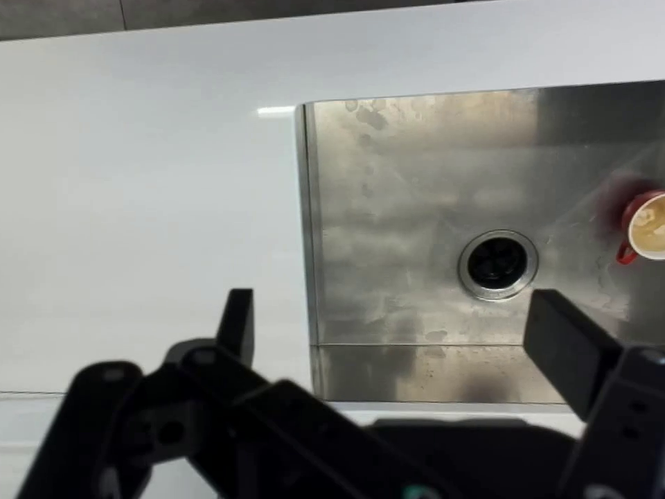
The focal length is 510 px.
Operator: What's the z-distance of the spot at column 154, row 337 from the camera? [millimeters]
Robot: 681 millimeters
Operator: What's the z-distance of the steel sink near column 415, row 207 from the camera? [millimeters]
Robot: 772 millimeters
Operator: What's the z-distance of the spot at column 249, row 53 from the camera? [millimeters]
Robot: 537 millimeters
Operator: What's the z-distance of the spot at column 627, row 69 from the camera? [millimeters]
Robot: 529 millimeters
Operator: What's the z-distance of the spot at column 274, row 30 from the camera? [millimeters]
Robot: 527 millimeters
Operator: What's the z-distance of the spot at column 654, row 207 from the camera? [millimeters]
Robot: 740 millimeters
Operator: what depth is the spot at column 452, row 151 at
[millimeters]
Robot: 737 millimeters
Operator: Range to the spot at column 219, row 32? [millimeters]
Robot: 530 millimeters
